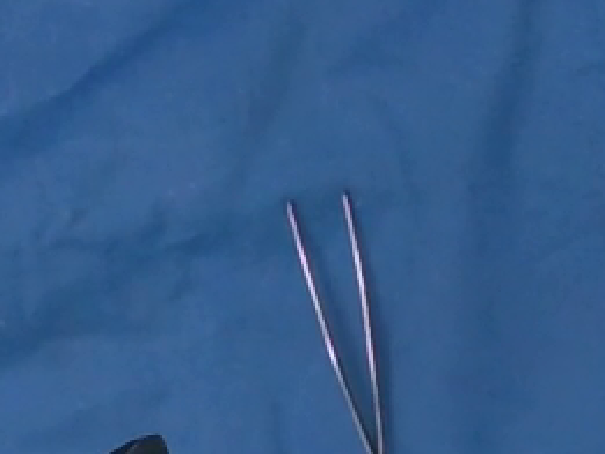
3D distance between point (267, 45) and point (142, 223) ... 0.078 metres
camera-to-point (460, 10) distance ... 0.317 metres
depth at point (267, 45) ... 0.329 metres
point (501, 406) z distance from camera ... 0.340 metres
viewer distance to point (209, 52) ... 0.332 metres
